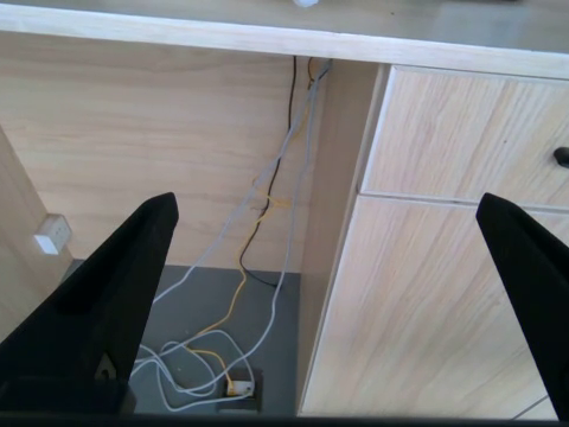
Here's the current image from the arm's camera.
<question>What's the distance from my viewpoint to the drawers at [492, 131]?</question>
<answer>about 26.9 centimeters</answer>
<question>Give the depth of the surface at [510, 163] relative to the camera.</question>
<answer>about 28.8 centimeters</answer>
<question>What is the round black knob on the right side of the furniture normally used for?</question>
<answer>Pulling the drawer open</answer>
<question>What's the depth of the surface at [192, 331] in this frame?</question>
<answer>about 118.2 centimeters</answer>
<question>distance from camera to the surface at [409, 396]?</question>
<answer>about 67.7 centimeters</answer>
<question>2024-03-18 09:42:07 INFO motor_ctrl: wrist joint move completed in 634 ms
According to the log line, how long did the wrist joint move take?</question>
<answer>634 ms</answer>
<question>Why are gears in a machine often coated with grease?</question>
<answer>Grease reduces friction and wear between the gear teeth as they turn.</answer>
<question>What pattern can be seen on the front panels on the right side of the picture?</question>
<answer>They have a pale wood-grain pattern with fine streaks.</answer>
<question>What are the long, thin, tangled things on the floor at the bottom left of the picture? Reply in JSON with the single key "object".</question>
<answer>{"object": "cables"}</answer>
